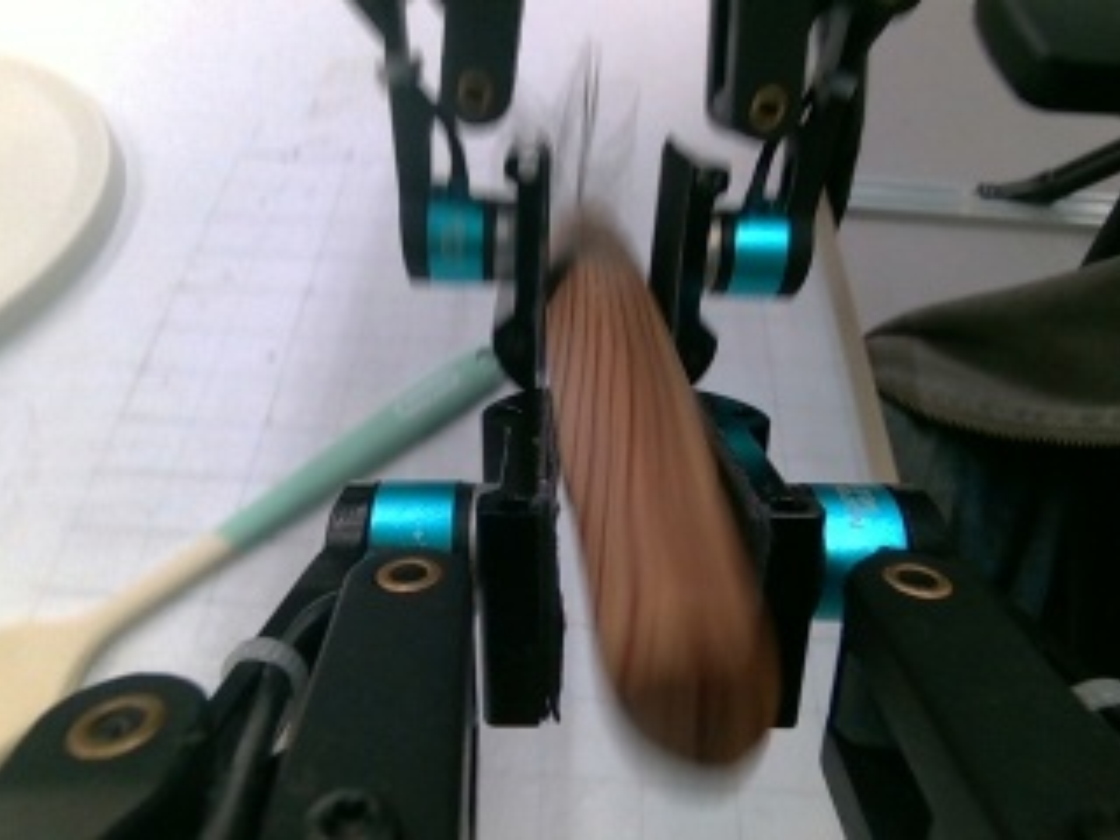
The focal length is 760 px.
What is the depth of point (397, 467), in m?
0.237
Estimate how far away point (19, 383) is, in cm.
25.2
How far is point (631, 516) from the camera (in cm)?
7.5
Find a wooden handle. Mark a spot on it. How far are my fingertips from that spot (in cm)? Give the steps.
Where the fingertips would meet: at (610, 468), depth ≈ 11.4 cm
Wooden handle: at (687, 645), depth ≈ 6.7 cm
Ahead = object depth - fingertip depth = 6.7 - 11.4 = -4.7 cm
Right of the fingertips ≈ 0.3 cm
Down from the fingertips ≈ 1.2 cm
Total distance = √(ahead² + right² + down²) = √((-4.7)² + 0.3² + 1.2²) = 4.9 cm
